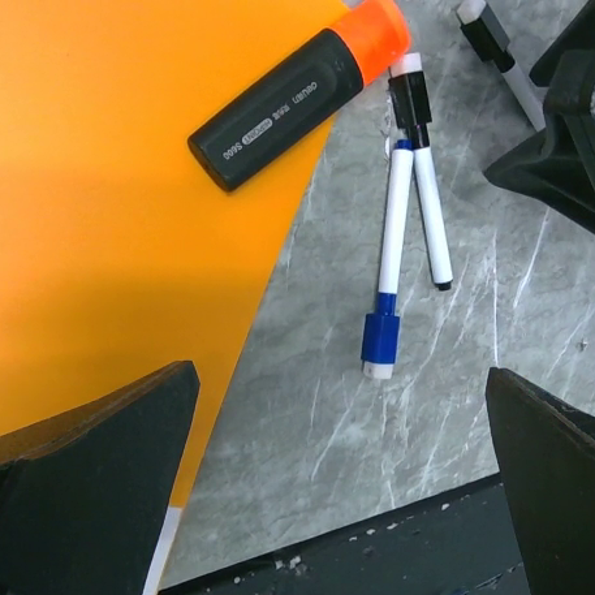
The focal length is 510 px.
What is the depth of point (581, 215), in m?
0.24
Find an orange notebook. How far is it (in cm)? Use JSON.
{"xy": [103, 263], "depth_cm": 17.5}
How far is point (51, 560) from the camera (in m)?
0.08
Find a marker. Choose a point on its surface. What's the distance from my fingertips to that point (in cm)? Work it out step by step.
Where the fingertips would meet: pixel (339, 376), depth ≈ 14.9 cm
Marker: pixel (331, 68), depth ≈ 19.7 cm
Forward = object depth - fingertip depth = 19.7 - 14.9 = 4.8 cm
Right of the fingertips ≈ -0.5 cm
Down from the fingertips ≈ -11.4 cm
Straight-line distance = √(forward² + right² + down²) = √(4.8² + (-0.5)² + (-11.4)²) = 12.4 cm
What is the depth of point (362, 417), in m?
0.25
